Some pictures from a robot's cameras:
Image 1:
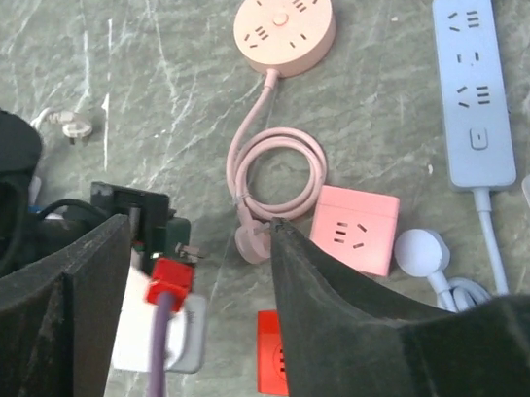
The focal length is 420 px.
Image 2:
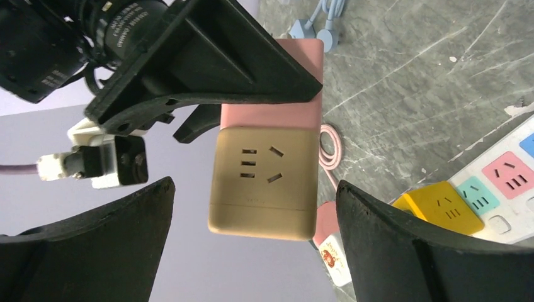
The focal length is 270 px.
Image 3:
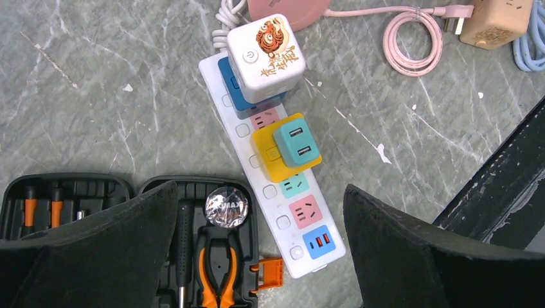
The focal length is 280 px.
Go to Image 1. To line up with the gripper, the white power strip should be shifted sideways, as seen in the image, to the left.
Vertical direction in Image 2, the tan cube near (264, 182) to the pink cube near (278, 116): up.
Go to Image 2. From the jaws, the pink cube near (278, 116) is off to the right as seen in the photo.
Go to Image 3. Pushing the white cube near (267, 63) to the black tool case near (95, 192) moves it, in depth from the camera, farther
